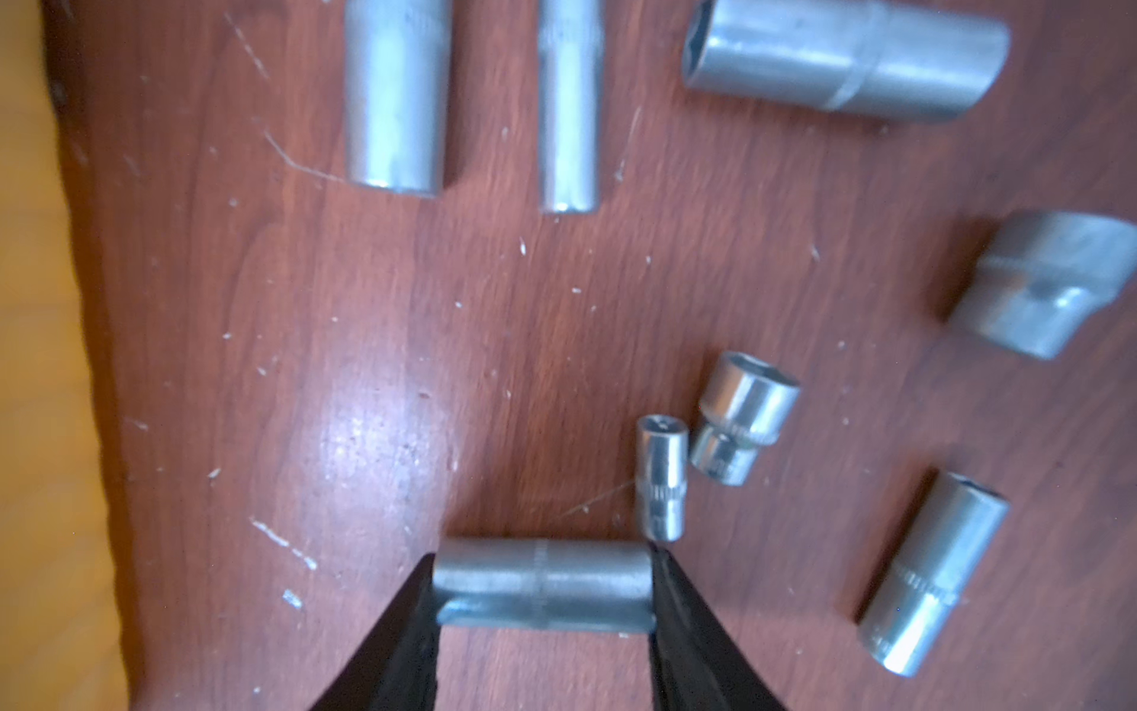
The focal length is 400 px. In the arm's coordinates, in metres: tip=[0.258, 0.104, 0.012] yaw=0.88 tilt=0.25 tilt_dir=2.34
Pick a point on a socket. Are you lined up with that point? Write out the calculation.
Socket: at (540, 585)
Spot straight below the gripper: (556, 578)
Gap right in the image ≈ -0.003 m
Gap up in the image ≈ 0.008 m
Image right, in the arm's axes = (cos(yaw), sin(yaw)) = (cos(0.88), sin(0.88)) = (0.637, 0.771)
Image up, in the arm's axes = (-sin(yaw), cos(yaw)) = (-0.771, 0.637)
Move = gap right * image right + gap up * image up = -0.003 * (0.637, 0.771) + 0.008 * (-0.771, 0.637) = (-0.008, 0.003) m
Goal = tip + move = (0.258, 0.104) + (-0.008, 0.003) = (0.250, 0.107) m
Distance to move = sqrt((-0.008)^2 + 0.003^2) = 0.009 m
Lined up (within 0.02 m)? 0.009 < 0.02, so yes
